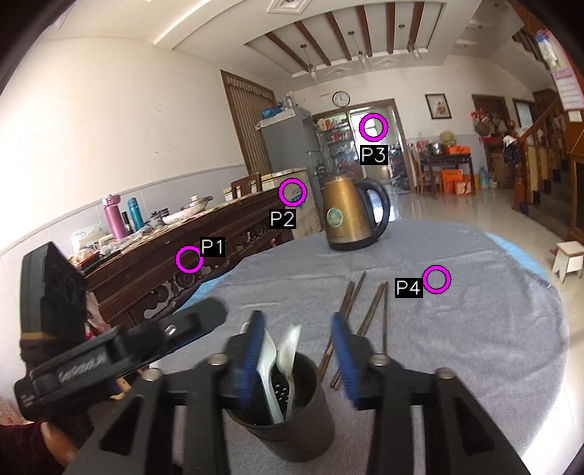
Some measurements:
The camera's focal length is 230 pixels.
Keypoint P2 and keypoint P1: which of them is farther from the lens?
keypoint P2
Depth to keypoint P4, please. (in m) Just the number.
0.36
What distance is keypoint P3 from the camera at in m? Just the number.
4.21
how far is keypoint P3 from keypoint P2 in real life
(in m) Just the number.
3.22
